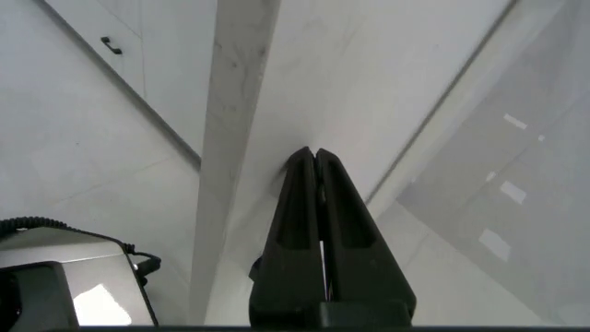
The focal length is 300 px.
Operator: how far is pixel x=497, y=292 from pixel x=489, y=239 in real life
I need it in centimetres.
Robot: ~17.3 centimetres.
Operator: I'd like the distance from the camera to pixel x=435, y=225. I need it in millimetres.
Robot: ~1125 millimetres.
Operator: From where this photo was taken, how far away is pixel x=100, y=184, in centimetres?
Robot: ~86.2 centimetres.
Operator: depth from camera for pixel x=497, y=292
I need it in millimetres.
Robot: ~941 millimetres.
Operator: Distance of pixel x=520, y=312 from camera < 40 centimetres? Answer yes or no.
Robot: No.
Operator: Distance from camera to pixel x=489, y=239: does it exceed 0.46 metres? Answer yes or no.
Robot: Yes.
